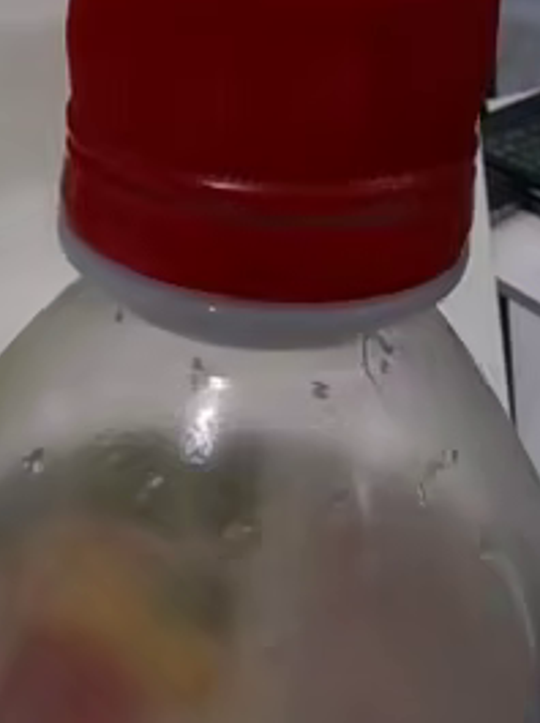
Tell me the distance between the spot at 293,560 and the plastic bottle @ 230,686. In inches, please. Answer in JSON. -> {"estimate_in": 0.4}
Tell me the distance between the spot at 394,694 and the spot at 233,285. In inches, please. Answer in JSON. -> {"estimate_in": 1.4}
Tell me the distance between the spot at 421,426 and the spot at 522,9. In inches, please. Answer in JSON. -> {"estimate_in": 103.8}
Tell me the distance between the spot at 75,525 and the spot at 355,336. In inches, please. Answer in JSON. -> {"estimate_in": 1.0}
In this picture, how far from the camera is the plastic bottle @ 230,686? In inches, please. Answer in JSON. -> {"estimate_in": 3.2}
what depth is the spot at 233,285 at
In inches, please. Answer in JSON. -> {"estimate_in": 3.0}
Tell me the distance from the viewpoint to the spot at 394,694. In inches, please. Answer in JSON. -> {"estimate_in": 3.3}
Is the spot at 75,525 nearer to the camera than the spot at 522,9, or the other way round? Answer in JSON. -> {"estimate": "spot at 75,525"}
